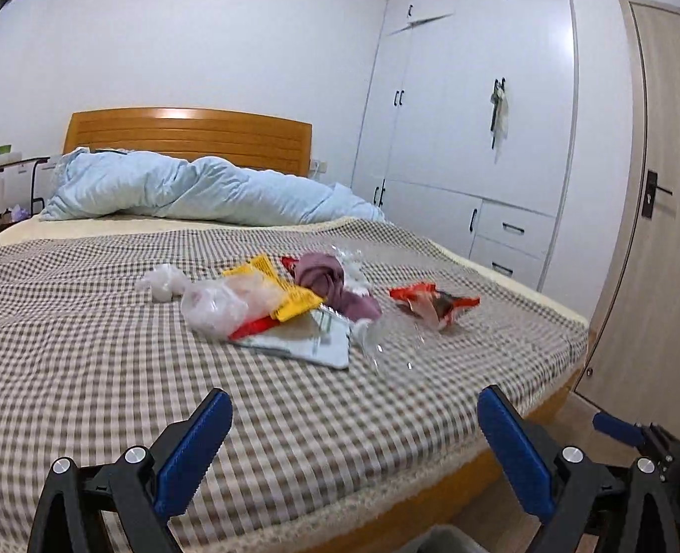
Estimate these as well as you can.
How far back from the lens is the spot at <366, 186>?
2.31 meters.
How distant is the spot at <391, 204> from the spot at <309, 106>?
0.99 meters.
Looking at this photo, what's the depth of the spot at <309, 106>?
2.08 meters.
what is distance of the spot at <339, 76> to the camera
2.09 meters.
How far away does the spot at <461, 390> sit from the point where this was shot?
0.28 meters.
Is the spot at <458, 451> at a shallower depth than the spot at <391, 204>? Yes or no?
Yes.
